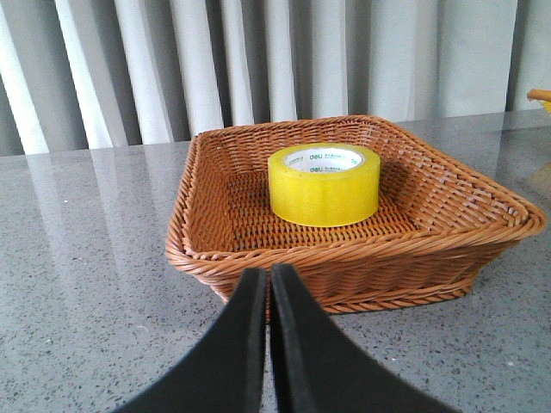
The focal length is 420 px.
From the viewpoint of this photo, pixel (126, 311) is 309mm away.
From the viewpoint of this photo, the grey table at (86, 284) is 347mm away.
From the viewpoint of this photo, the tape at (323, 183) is 370mm away.
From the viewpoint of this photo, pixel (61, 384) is 250mm away.
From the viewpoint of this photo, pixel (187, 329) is 287mm away.
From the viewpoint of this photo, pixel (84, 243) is 415mm away.
